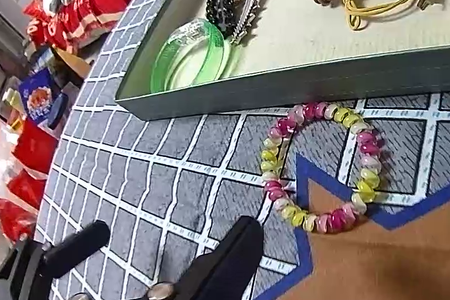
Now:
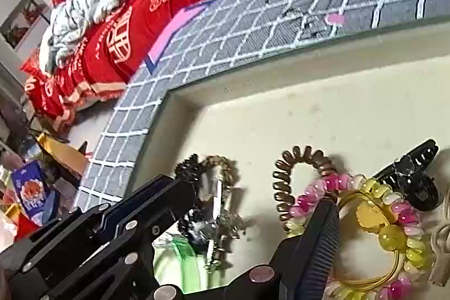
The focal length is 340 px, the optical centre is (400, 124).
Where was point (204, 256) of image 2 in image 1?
[230, 37]
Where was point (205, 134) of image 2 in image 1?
out of view
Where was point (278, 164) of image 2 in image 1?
out of view
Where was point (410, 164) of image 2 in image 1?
out of view
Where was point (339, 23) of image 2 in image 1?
out of view
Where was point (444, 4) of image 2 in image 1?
out of view
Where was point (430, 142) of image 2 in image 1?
out of view
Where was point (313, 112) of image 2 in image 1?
out of view
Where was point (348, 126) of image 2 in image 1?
out of view
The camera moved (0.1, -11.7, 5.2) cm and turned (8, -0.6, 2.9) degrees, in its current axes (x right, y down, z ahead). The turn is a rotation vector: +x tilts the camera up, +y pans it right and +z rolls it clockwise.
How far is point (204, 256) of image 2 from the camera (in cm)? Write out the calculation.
Match in image 1: (230, 37)
Lens distortion: too large to triangulate
Depth by eye ≈ 19.2 cm
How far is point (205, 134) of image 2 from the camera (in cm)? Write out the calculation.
Match in image 1: out of view, so can't triangulate
Depth by eye ≈ 26.5 cm
